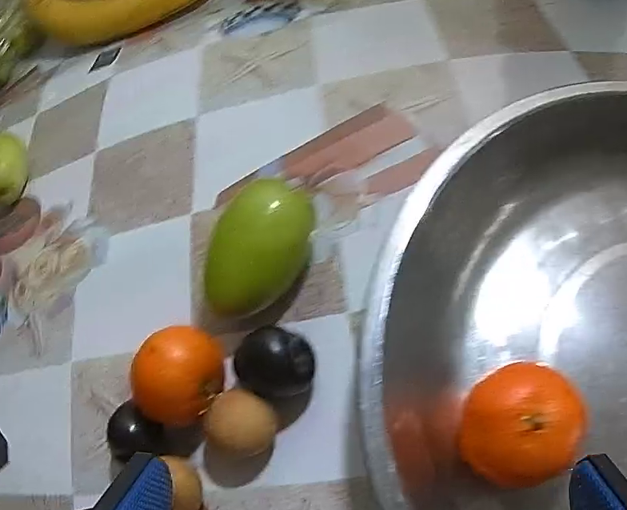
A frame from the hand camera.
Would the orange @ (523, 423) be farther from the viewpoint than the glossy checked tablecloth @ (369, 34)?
no
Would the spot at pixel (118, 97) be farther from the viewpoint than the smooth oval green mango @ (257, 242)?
yes
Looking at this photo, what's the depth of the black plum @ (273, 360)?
roughly 16.1 cm
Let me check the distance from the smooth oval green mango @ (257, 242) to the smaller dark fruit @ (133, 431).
roughly 8.3 cm
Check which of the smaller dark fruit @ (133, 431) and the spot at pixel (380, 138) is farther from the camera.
the spot at pixel (380, 138)
